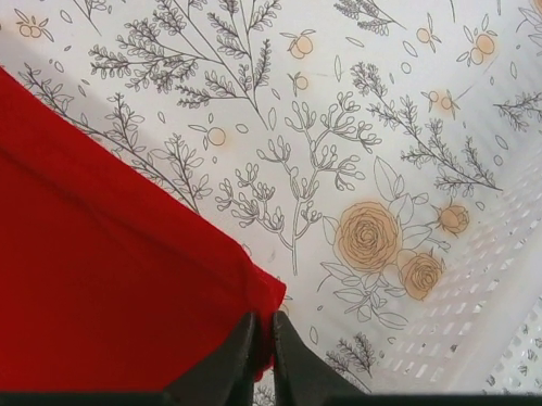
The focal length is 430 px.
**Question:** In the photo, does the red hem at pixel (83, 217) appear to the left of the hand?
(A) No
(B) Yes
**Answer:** B

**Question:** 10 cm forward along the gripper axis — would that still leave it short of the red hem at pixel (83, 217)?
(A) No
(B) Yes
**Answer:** A

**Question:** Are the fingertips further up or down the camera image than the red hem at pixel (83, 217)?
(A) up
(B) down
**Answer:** B

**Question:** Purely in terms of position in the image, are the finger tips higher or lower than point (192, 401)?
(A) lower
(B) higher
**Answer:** B

